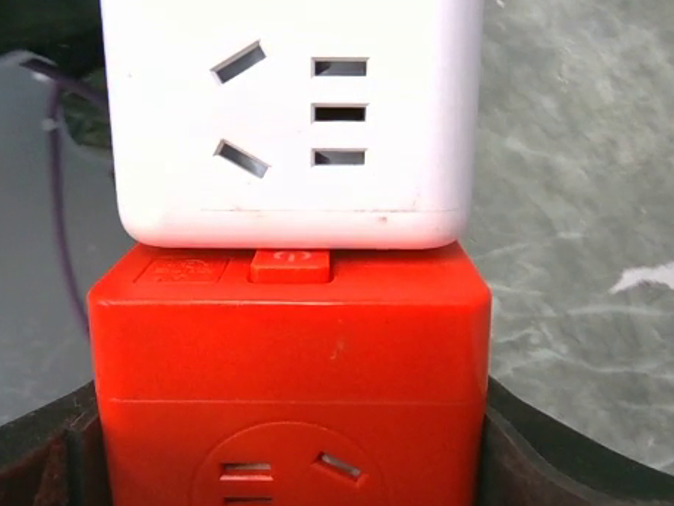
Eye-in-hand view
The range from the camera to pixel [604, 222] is 29.9 cm.
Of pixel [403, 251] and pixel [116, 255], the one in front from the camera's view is pixel [403, 251].
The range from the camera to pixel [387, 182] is 9.1 cm.
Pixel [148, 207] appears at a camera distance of 9.3 cm.
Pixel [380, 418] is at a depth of 9.1 cm.
